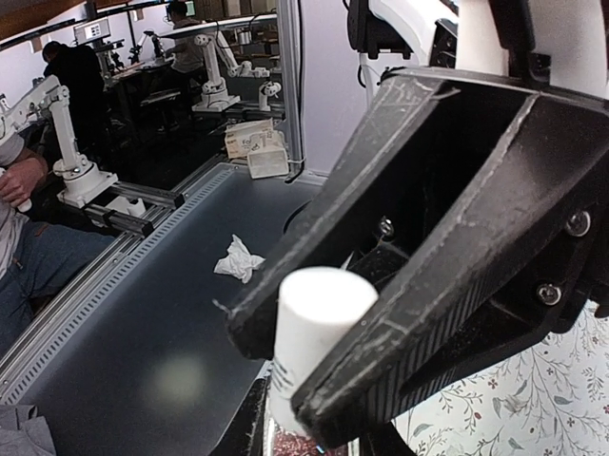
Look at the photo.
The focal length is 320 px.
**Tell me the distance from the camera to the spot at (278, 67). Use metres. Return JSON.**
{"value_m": 1.063}

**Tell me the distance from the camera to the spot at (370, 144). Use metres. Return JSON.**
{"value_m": 0.067}

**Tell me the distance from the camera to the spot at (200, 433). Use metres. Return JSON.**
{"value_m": 0.333}

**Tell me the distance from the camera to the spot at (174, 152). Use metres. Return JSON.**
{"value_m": 2.935}

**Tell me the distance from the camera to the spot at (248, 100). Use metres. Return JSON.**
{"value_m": 1.246}

